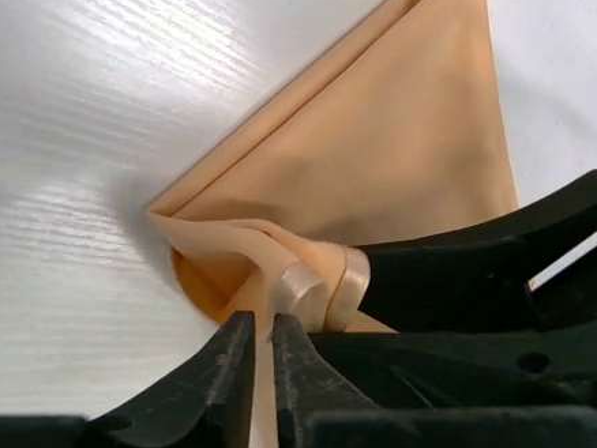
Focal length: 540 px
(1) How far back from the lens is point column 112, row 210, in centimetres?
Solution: 18.3 cm.
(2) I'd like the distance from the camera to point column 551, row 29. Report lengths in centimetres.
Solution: 29.6 cm.
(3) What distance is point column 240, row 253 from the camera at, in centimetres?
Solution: 18.0 cm.
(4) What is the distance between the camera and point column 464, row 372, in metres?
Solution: 0.163 m.
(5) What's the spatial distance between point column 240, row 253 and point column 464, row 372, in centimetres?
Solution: 8.1 cm.
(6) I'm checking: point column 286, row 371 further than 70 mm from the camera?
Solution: Yes.
